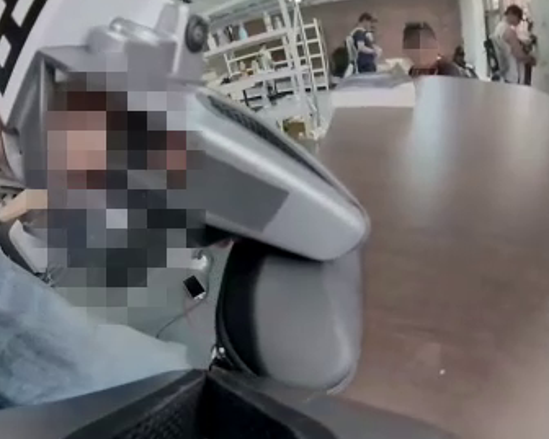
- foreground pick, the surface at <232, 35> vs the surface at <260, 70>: surface at <232, 35>
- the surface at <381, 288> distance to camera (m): 0.171
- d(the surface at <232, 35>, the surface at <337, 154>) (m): 2.903
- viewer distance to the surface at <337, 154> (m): 0.355
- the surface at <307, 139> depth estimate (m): 2.946
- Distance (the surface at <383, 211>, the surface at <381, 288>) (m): 0.091
